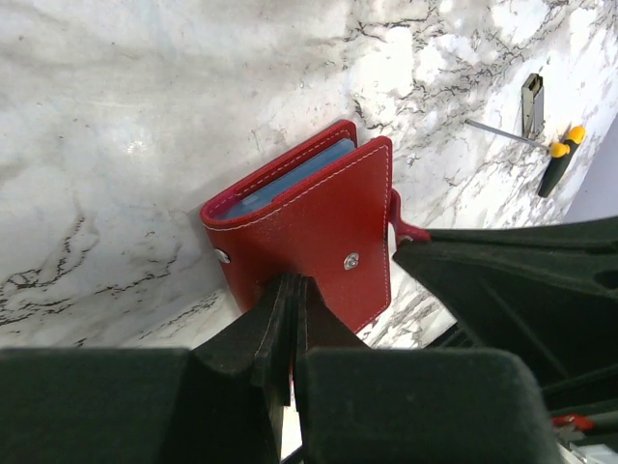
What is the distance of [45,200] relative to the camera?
0.093 meters

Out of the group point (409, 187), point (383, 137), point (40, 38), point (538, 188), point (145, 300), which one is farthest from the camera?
point (538, 188)

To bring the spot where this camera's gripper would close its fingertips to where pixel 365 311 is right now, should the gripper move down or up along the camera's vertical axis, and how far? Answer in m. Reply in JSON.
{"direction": "down", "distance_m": 0.020}

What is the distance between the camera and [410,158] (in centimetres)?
20.3

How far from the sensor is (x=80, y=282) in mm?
109

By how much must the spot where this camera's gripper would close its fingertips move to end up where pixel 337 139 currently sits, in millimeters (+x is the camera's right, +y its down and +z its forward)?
(17, -57, 2)

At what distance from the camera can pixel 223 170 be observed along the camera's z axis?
0.411 ft

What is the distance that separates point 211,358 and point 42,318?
0.068 metres

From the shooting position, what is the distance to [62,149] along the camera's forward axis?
91mm

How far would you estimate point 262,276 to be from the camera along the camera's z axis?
13.9 centimetres

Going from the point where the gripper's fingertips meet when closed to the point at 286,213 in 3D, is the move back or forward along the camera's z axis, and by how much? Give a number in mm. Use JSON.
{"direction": "back", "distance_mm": 20}

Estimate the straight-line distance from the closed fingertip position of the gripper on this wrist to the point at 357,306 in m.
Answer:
0.052

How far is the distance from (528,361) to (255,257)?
115 mm

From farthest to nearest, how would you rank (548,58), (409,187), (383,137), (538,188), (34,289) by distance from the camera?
(538,188) > (548,58) > (409,187) > (383,137) > (34,289)

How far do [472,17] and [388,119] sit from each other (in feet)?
0.229

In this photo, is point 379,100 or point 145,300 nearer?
point 145,300

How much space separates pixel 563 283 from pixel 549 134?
29.9 centimetres

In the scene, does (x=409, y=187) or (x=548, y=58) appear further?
(x=548, y=58)

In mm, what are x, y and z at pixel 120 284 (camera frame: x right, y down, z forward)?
(-60, 15, 118)

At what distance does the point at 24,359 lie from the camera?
3.3cm

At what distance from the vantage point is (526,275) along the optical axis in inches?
5.31

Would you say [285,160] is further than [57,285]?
Yes

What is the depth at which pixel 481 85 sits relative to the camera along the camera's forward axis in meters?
0.221

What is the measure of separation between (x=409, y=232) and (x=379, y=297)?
4.5cm

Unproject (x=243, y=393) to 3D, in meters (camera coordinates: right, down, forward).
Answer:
(-0.008, 0.019, 0.046)

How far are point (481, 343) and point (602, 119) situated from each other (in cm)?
48.8

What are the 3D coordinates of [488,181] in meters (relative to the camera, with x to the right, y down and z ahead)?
(0.140, -0.044, 0.299)
